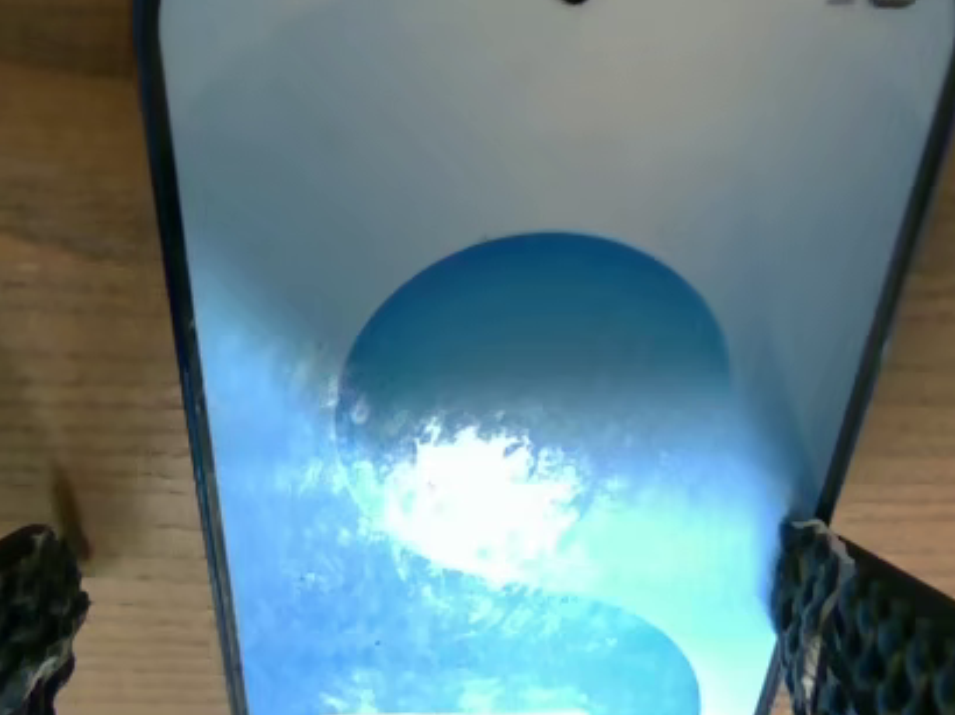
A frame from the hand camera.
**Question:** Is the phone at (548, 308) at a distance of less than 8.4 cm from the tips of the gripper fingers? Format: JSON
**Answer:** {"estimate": true}

